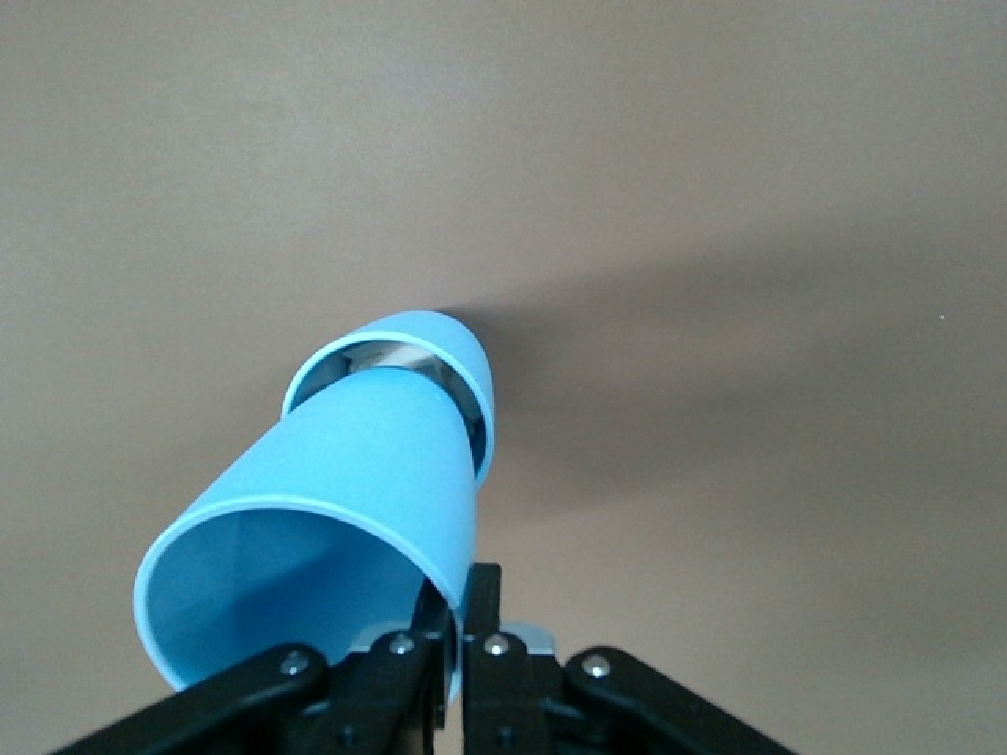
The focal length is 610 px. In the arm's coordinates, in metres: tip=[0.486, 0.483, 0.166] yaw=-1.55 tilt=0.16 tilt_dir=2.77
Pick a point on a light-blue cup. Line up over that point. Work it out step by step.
Light-blue cup: at (312, 543)
Going straight down, the gripper lands at: (490, 475)
Offset right in the image ≈ -0.054 m
Offset up in the image ≈ -0.001 m
Image right, in the arm's axes = (cos(yaw), sin(yaw)) = (cos(-1.55), sin(-1.55)) = (0.021, -1.000)
Image up, in the arm's axes = (-sin(yaw), cos(yaw)) = (1.000, 0.021)
Move = offset right * image right + offset up * image up = -0.054 * (0.021, -1.000) + (-0.001) * (1.000, 0.021) = (-0.002, 0.054) m
New position = tip + move = (0.486, 0.483) + (-0.002, 0.054) = (0.484, 0.537) m
Length of the move = sqrt((-0.002)^2 + 0.054^2) = 0.054 m
Already lined up (within 0.02 m)? 0.054 >= 0.02, so no
